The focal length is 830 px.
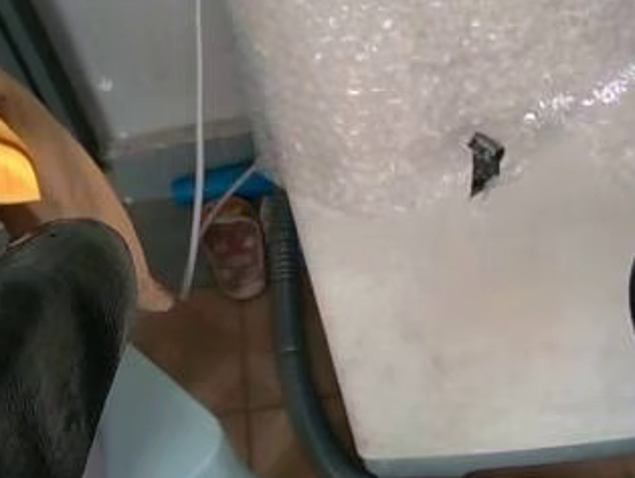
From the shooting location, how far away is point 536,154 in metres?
0.406

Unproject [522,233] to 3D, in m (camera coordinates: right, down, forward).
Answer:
(0.133, -0.003, 0.530)

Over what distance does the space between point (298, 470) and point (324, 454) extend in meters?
0.040

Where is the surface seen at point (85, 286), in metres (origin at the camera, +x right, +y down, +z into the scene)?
(-0.024, 0.005, 0.087)

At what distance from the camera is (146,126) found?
3.628 ft

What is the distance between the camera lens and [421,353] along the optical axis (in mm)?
670

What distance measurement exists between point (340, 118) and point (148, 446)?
0.335m

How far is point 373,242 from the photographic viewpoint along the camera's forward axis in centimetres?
55.0

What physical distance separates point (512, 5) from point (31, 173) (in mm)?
226

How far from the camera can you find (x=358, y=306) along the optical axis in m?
0.616

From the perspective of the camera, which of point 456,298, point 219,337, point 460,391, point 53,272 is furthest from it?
point 219,337

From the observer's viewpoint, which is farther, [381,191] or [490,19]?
[381,191]

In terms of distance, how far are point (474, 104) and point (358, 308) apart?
0.259 metres

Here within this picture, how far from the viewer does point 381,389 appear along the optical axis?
73.3cm

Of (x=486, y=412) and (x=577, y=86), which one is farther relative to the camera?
(x=486, y=412)

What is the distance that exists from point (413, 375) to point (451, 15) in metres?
0.403

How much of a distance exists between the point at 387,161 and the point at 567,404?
1.403ft

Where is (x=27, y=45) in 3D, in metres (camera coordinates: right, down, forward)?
(-0.337, -0.225, 0.962)

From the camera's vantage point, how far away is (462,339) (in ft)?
2.123

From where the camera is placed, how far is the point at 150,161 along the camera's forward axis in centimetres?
110.1

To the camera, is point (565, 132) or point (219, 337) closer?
point (565, 132)

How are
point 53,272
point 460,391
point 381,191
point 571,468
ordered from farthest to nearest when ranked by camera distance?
point 571,468 > point 460,391 > point 381,191 > point 53,272

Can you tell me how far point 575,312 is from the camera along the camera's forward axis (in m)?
0.611
